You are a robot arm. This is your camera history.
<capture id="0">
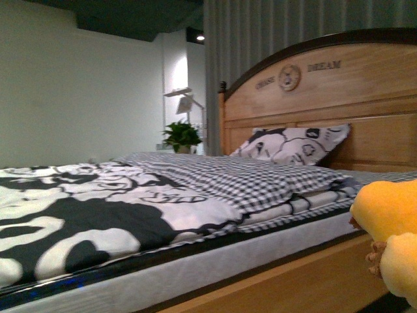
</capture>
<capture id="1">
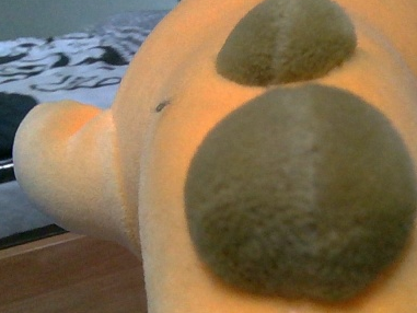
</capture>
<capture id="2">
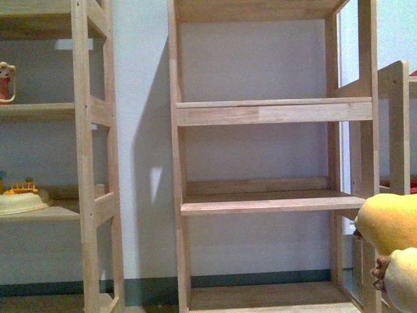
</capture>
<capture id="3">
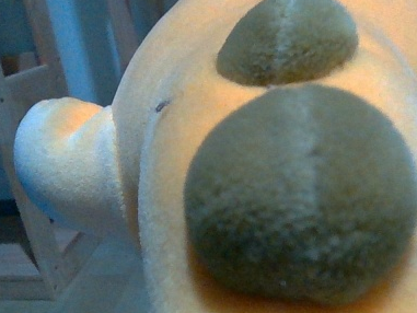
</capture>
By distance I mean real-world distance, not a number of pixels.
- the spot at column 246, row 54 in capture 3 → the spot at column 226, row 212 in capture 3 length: 2.5 cm.
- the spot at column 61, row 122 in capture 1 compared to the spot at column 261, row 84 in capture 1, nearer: The spot at column 261, row 84 in capture 1.
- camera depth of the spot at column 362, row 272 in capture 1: 5.2 cm.
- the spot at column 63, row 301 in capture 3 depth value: 98.1 cm.
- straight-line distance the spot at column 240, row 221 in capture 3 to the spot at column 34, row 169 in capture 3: 9.0 cm.
